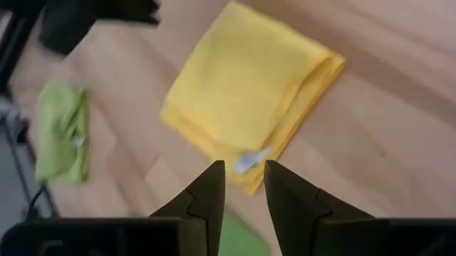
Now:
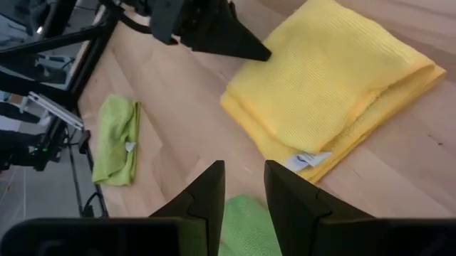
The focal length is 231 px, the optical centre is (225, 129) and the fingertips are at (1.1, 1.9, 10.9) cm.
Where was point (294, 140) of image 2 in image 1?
[237, 141]
